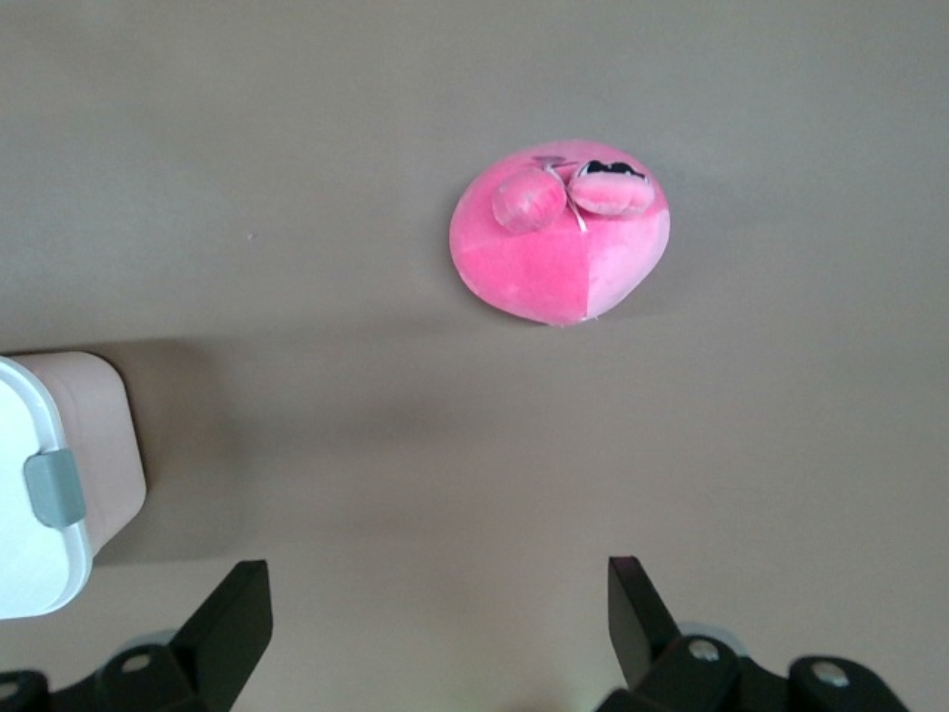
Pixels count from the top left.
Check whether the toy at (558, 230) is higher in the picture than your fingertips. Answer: Yes.
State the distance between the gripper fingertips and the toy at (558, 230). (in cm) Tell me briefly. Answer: 30.5 cm, roughly.
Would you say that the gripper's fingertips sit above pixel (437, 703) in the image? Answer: Yes.
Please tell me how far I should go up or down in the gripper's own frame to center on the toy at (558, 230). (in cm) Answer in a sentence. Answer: You'd move 12.2 cm up.
